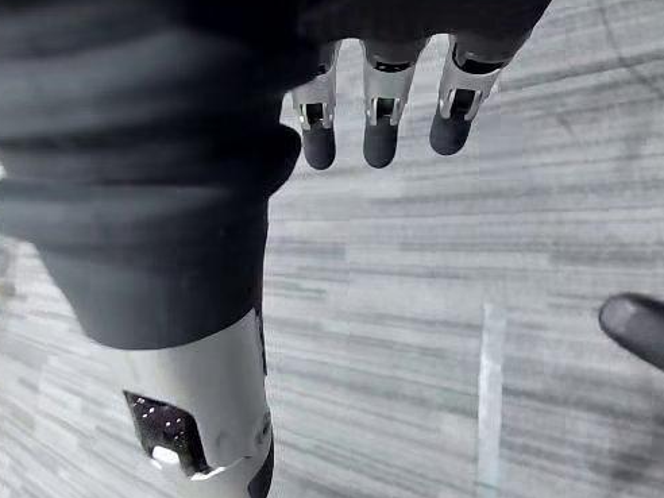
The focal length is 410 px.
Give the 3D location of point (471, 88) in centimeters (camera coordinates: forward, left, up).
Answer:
(14.1, -4.8, 5.5)

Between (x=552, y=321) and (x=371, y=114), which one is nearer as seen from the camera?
(x=371, y=114)

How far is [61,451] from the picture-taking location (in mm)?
1342

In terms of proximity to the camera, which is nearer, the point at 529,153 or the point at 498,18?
the point at 498,18

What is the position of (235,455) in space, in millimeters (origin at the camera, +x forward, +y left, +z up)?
(81, 19, -41)

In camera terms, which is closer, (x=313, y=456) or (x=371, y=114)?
(x=371, y=114)

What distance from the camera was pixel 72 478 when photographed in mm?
1271

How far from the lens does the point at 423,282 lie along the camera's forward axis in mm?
650

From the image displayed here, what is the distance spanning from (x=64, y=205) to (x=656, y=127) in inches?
25.61

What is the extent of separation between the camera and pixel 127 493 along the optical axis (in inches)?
42.32

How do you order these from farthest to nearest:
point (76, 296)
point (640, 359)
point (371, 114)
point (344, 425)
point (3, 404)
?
point (3, 404)
point (344, 425)
point (640, 359)
point (371, 114)
point (76, 296)

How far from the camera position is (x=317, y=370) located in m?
0.752

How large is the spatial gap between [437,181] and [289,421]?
0.522 metres

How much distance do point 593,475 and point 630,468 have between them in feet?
0.141

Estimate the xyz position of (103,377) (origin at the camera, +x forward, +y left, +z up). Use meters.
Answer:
(1.236, 0.693, -0.390)

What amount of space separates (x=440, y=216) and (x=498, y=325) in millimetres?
189

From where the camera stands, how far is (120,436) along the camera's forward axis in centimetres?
113.2

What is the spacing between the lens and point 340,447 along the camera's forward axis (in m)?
0.699

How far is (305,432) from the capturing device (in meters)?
0.749

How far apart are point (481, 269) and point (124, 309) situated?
59.7 centimetres

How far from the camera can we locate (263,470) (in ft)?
0.305

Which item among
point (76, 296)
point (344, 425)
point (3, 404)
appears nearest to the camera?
point (76, 296)

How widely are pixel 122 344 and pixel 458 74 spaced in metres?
0.126
